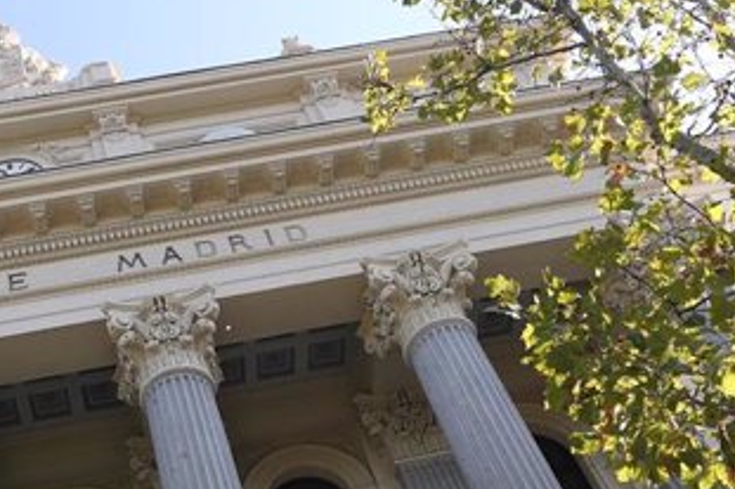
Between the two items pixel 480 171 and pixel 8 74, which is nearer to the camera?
pixel 480 171

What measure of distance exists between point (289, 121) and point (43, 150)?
3893 mm

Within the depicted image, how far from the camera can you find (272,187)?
15.9 meters

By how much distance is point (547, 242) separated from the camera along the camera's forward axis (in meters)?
15.9

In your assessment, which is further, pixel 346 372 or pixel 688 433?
pixel 346 372

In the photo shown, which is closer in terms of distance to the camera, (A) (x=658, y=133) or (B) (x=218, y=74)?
(A) (x=658, y=133)

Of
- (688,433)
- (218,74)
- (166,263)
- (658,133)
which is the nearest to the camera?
(688,433)

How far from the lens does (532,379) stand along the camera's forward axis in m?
17.8

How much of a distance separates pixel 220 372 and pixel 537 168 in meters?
5.21

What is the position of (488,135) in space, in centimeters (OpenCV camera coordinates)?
(161, -147, 1669)

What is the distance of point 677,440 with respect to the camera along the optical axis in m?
7.71

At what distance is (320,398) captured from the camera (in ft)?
57.4

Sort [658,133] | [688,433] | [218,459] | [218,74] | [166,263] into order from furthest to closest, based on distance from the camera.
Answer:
[218,74], [166,263], [218,459], [658,133], [688,433]

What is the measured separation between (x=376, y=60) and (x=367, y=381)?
674cm

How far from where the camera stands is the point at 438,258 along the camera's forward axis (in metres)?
15.4

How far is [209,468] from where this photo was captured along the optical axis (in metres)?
12.5

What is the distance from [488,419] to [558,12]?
4557 mm

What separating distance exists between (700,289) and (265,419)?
10201 mm

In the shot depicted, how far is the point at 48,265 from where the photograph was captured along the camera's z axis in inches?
591

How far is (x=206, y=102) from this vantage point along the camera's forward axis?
61.3 ft

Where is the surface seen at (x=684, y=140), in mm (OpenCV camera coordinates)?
(2380, -769, 9505)

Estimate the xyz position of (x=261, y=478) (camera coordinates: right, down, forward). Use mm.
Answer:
(-1507, 3354, 16512)

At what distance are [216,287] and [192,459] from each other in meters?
2.88
